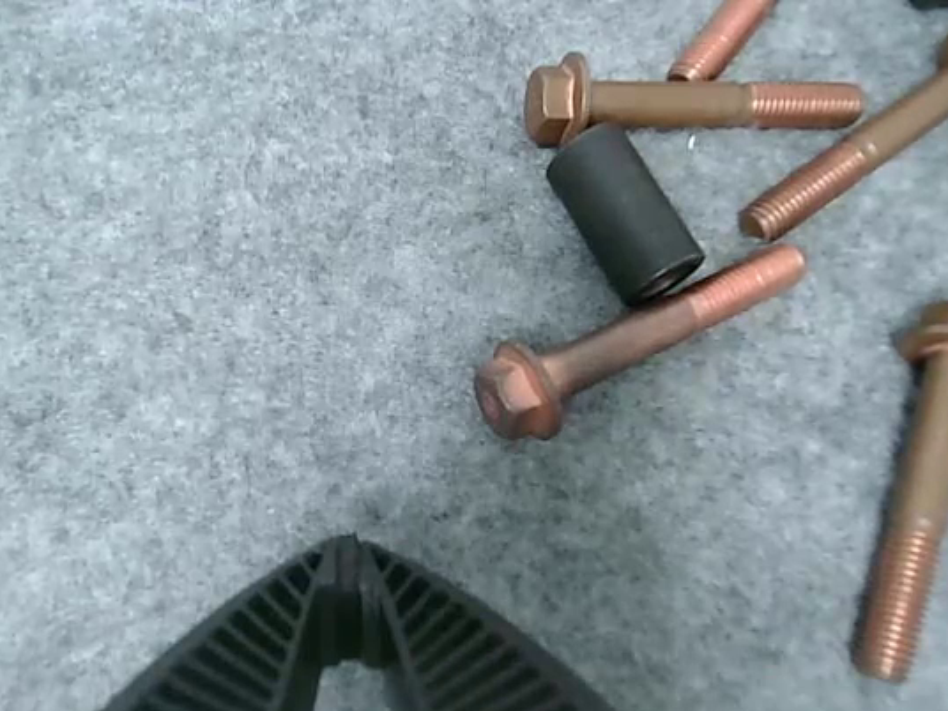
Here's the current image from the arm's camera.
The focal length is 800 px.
Query: What's your best estimate of how long the sleeve at pixel [626, 207] is, in inches?
Result: About 1.4 inches, I think.
